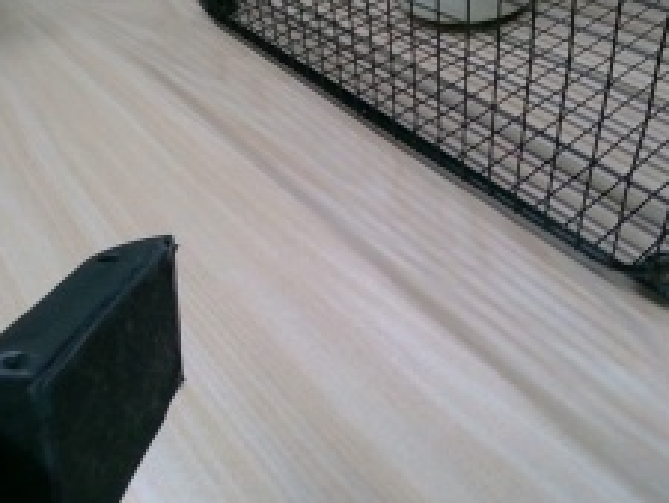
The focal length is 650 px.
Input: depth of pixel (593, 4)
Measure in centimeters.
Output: Pixel (593, 4) sits about 32.8 centimeters away.
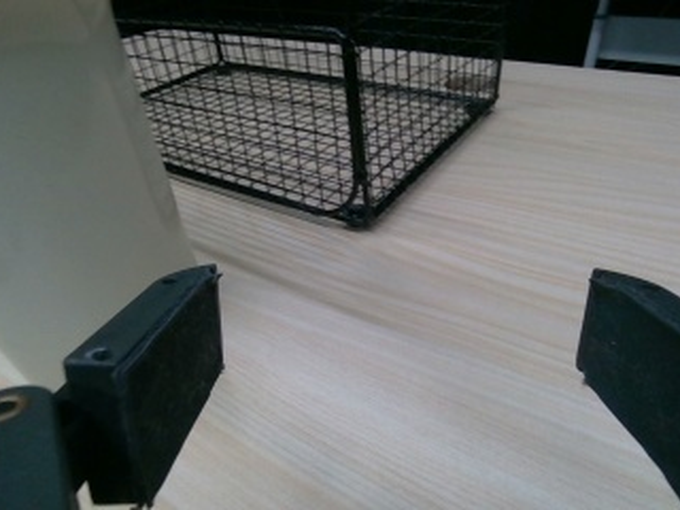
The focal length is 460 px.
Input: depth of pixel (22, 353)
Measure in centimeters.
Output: Pixel (22, 353) sits about 16.5 centimeters away.
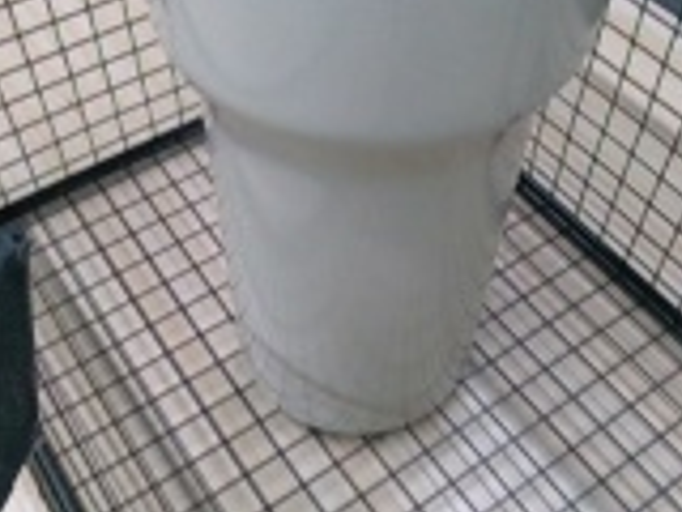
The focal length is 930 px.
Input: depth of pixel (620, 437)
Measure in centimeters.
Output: Pixel (620, 437) sits about 30.4 centimeters away.
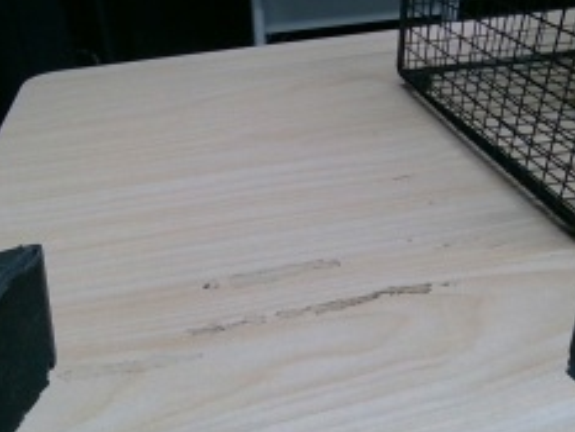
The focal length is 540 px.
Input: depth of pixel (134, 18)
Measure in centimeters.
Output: Pixel (134, 18) sits about 201.4 centimeters away.
